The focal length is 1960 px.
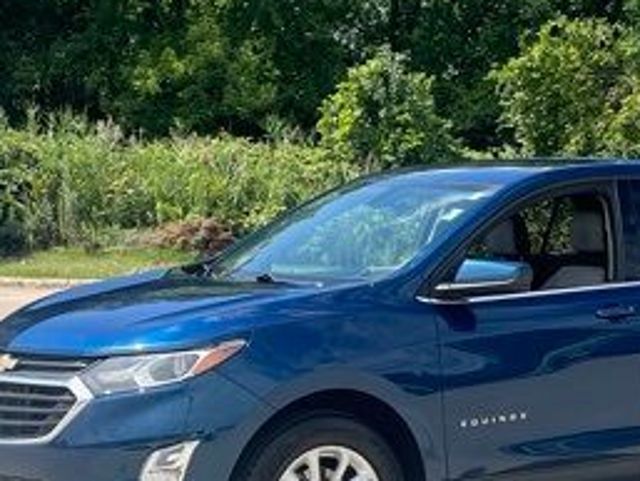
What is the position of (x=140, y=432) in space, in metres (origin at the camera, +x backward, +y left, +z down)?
(-7.57, 0.68, 0.73)

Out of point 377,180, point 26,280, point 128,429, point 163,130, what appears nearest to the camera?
point 128,429

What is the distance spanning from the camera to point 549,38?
3737cm

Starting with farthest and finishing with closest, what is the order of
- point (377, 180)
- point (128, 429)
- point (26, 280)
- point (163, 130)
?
1. point (163, 130)
2. point (26, 280)
3. point (377, 180)
4. point (128, 429)

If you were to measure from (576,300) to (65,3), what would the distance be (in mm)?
46565

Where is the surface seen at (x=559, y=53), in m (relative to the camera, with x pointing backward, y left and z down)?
(-36.57, -4.46, -3.49)

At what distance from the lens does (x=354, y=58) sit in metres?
54.1

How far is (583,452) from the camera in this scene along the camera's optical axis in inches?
333

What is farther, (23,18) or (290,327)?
(23,18)

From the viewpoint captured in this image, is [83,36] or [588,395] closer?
[588,395]

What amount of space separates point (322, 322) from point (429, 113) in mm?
28449

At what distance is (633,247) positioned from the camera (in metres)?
8.85

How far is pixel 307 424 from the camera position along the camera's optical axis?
7.79 metres

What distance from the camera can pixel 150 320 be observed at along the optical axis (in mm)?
7852

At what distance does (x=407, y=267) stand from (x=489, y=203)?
1.89ft

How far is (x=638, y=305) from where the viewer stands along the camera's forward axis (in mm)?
8654

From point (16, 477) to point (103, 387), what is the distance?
21.9 inches

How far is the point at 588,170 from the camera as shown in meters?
8.87

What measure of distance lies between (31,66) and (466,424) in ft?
151

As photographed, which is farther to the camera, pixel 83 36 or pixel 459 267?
pixel 83 36

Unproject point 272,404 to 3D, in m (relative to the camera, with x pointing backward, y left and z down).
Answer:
(-7.68, 0.18, 0.64)

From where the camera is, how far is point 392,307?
8.04 metres

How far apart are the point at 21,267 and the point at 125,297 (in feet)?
74.2
